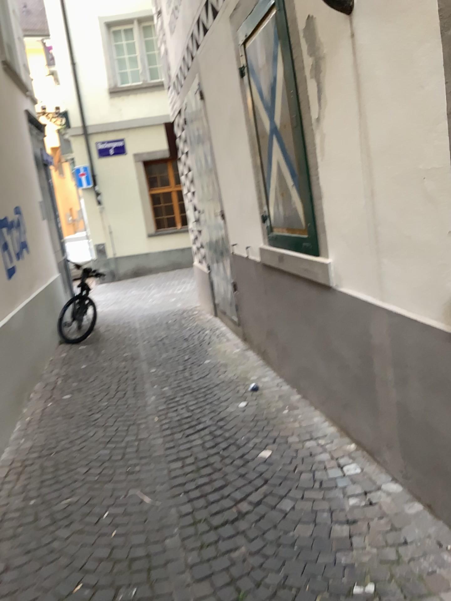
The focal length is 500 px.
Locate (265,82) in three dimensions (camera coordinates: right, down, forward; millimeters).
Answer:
(242, -1343, 3129)

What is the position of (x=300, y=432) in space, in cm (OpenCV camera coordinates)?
(46, 82, 310)

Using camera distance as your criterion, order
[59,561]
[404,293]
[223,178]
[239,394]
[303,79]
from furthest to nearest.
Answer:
[223,178] > [239,394] > [303,79] > [59,561] > [404,293]

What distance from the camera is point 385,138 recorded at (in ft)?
6.42

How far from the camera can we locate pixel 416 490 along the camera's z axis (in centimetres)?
223

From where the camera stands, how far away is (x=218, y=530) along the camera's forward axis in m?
2.32

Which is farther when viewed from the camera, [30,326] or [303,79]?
[30,326]

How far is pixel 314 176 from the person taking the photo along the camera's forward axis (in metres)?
2.72

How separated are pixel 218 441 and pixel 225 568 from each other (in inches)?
44.9

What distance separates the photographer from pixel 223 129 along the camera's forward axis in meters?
4.36

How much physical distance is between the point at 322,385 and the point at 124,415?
5.13 ft

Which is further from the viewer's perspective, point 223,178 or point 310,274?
point 223,178

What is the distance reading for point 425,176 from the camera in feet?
5.79

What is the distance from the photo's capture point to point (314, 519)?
2273 mm

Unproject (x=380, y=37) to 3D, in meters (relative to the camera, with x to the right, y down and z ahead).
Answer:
(0.56, -0.96, 1.85)

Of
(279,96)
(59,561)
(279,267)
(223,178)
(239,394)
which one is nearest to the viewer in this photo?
(59,561)

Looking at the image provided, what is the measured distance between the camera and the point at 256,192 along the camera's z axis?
12.3ft

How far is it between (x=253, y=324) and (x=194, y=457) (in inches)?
74.4

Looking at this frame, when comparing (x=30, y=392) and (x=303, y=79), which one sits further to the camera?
(x=30, y=392)

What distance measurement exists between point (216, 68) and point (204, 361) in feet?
8.70

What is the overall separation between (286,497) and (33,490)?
4.70ft

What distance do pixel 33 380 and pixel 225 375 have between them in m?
1.75

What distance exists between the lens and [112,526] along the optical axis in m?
2.45
